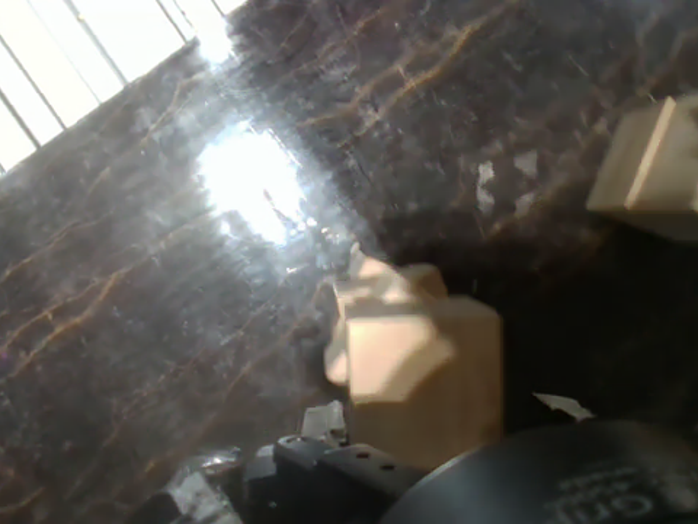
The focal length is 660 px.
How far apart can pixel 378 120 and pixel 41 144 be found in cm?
20.3

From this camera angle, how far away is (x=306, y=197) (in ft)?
1.30

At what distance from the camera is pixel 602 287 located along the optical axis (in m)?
0.41

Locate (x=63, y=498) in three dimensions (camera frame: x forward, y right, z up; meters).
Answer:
(0.403, -0.178, -0.147)

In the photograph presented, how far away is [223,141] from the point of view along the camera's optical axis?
392 mm

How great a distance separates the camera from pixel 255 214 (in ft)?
1.30

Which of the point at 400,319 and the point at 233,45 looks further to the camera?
the point at 233,45

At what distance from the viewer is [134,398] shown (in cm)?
40.1

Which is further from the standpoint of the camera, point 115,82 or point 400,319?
point 115,82

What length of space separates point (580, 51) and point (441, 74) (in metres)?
0.08

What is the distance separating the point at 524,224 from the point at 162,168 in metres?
0.22

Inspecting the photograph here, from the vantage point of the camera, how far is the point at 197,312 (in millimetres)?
399

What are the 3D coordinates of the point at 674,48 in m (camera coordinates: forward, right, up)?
(0.401, 0.192, 0.126)

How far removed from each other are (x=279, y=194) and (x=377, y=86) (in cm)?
8.6

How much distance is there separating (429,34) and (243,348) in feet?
0.72

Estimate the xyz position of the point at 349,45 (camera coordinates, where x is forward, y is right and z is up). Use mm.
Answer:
(392, 0, 128)

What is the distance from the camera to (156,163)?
0.39 m

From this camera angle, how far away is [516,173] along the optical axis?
0.40 metres

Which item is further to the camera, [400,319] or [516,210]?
[516,210]

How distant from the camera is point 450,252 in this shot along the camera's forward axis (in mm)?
403

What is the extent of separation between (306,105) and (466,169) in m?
0.10
